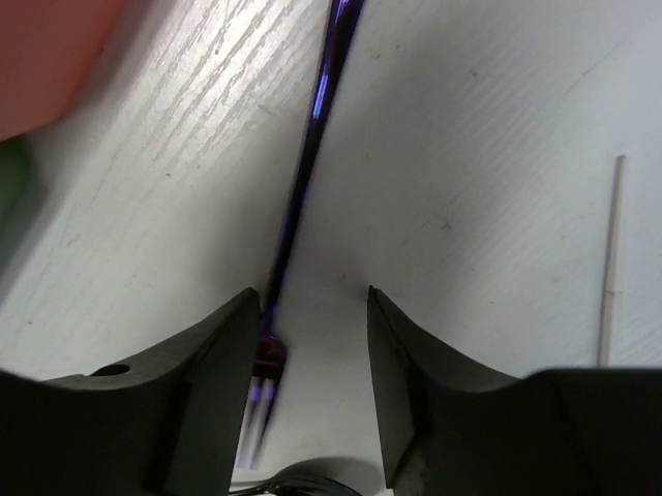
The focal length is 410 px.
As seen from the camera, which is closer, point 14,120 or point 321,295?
point 14,120

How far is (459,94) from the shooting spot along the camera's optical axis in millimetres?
118

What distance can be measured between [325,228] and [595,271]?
0.327ft

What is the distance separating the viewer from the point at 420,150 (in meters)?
0.125

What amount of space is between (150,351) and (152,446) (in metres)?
0.030

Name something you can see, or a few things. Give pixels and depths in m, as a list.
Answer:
- white table [465,103]: 0.119 m
- iridescent purple fork [308,164]: 0.128 m

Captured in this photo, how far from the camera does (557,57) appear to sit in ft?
0.371

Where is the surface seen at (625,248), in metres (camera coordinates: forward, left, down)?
(0.142, -0.104, -0.002)

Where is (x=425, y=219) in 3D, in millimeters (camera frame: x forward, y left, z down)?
(136, -32, -12)

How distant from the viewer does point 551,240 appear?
0.140 m

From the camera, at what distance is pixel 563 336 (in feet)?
0.526

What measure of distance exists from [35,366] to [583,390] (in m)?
0.198

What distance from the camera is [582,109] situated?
120 millimetres

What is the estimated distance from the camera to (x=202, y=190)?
13.1 centimetres

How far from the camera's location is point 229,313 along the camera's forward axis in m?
0.114

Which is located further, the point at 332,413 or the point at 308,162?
the point at 332,413

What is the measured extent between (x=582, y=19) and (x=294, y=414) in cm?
17.6

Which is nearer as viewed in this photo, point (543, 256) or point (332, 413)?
point (543, 256)
